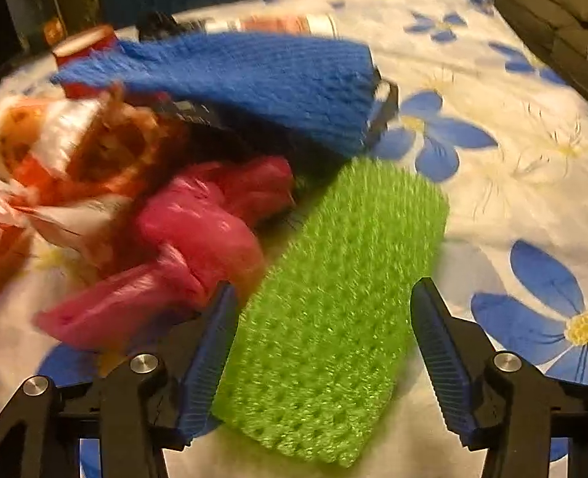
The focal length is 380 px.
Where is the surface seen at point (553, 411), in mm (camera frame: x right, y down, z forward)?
(53, 39, 61)

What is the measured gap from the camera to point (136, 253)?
145mm

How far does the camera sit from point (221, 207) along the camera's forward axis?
150mm

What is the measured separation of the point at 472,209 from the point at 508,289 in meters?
0.051

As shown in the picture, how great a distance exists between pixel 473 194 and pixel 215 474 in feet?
0.600

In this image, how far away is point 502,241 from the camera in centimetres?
16.7

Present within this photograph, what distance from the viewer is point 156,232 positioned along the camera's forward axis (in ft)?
0.452

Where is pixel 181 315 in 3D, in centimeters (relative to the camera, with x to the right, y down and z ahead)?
(-5.1, 3.5, 16.4)

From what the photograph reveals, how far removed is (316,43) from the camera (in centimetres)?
18.8

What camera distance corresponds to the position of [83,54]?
0.728 feet

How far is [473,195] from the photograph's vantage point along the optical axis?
0.190 meters

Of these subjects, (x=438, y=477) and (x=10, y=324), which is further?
(x=10, y=324)

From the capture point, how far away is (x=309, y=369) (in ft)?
0.397

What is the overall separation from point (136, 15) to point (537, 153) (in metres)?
3.543

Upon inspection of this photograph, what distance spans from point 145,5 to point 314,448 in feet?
11.730

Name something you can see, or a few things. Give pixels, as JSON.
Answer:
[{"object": "green foam net", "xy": [342, 305]}, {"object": "blue foam net", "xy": [257, 83]}]

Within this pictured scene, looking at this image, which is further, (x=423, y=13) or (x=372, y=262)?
(x=423, y=13)

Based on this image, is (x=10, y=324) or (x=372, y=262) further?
(x=10, y=324)
